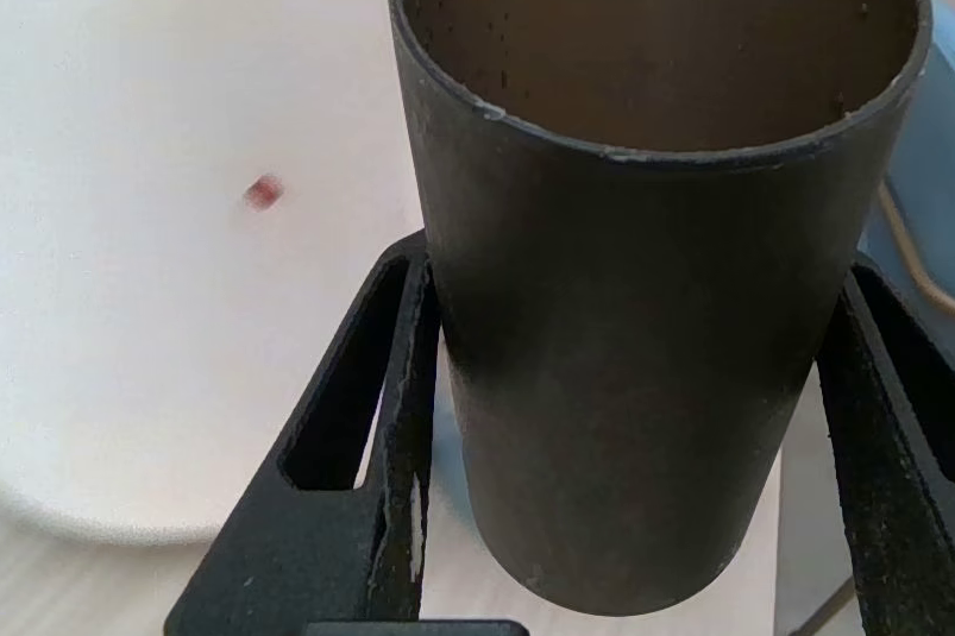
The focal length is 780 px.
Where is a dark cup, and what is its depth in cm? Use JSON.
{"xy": [661, 16], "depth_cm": 14.2}
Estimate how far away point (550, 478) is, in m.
0.132
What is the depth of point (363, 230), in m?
0.231
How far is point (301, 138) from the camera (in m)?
0.206
